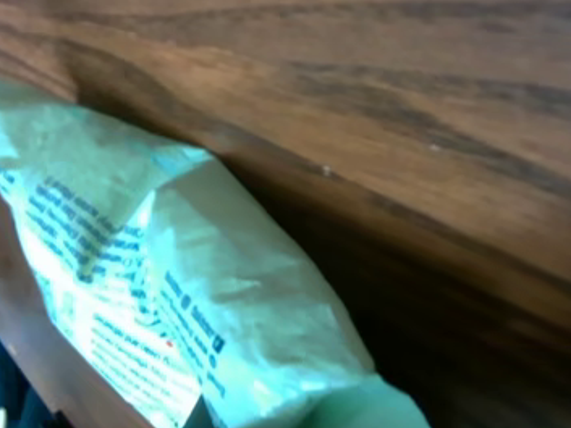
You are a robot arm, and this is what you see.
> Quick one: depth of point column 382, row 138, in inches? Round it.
Estimated at 3 inches.
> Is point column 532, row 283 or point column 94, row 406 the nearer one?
Should be point column 532, row 283.
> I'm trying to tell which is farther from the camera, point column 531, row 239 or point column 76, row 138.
Point column 76, row 138, by depth.
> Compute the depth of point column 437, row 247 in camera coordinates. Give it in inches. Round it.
About 3 inches.
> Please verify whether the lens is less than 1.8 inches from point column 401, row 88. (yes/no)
no
